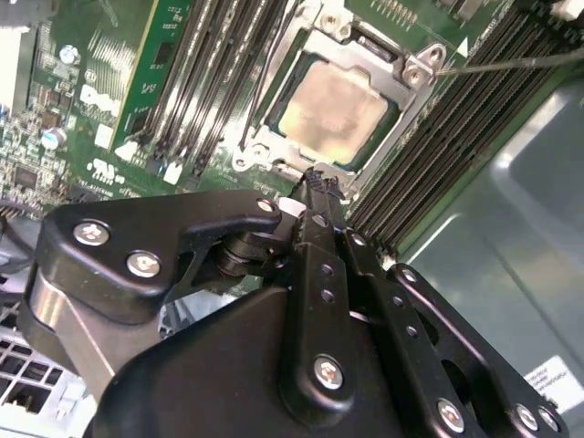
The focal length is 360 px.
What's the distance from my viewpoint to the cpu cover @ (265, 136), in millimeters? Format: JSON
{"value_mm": 182}
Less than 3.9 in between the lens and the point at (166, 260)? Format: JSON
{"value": true}
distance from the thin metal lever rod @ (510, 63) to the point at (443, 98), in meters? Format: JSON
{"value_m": 0.032}
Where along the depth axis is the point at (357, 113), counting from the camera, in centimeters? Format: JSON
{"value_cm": 17.5}
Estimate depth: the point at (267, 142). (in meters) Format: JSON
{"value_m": 0.183}
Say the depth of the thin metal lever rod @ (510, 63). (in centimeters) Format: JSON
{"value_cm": 16.7}
